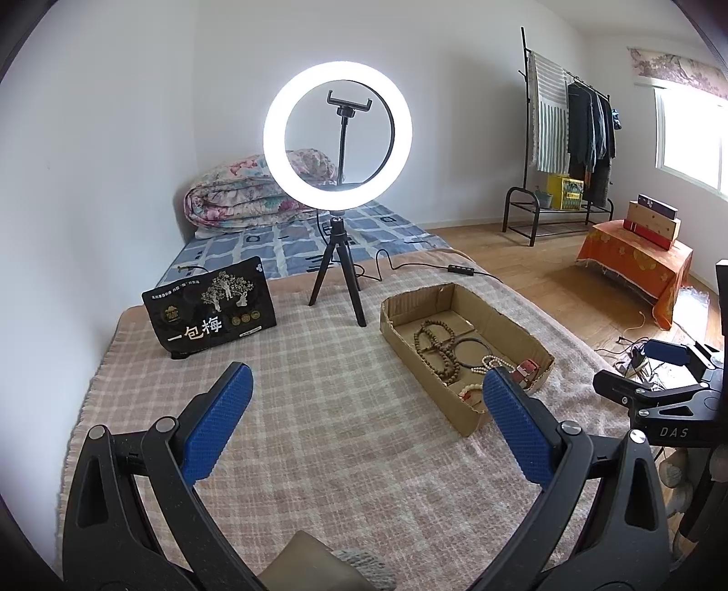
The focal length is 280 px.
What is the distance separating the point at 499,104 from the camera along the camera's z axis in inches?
67.09

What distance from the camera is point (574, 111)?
4.653 ft

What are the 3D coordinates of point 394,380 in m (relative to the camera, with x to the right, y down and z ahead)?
(0.043, 0.138, 0.396)

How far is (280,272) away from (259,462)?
561 mm

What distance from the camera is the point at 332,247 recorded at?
518 mm

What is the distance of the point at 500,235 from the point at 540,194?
1.555 feet

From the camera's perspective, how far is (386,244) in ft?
2.998

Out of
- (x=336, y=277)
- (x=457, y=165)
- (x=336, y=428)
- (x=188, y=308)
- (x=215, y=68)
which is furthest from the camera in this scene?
(x=457, y=165)

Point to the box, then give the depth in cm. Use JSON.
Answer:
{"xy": [460, 409], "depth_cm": 28.9}

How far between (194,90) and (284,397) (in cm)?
173.5

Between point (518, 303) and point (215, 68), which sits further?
point (215, 68)

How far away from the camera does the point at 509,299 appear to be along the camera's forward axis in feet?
1.841

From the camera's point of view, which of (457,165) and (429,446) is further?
(457,165)

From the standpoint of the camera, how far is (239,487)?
9.45 inches

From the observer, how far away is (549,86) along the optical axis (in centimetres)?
133.6

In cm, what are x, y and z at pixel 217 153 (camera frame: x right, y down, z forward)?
(-86.3, -77.8, 134.2)

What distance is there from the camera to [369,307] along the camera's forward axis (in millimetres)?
571

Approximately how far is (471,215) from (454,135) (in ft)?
2.167
